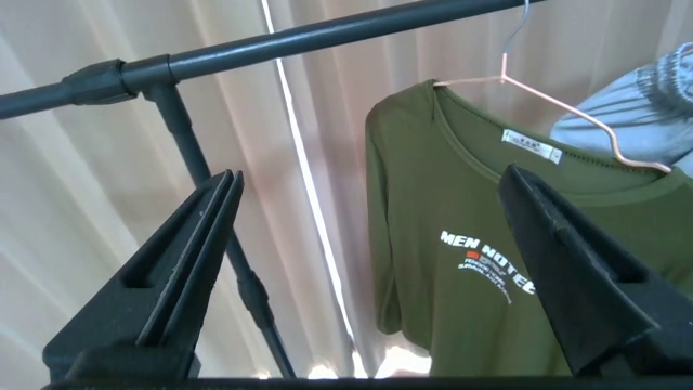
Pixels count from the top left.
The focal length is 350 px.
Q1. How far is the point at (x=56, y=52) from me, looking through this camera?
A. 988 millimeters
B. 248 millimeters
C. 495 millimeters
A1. C

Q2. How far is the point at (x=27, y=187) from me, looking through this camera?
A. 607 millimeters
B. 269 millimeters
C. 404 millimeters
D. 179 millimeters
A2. A

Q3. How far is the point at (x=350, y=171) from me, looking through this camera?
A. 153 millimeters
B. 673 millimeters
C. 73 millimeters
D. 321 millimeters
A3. B

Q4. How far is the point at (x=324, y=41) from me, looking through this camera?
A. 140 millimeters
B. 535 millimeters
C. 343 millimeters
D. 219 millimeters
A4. C

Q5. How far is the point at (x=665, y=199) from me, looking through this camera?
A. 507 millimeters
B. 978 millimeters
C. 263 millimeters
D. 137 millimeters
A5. C

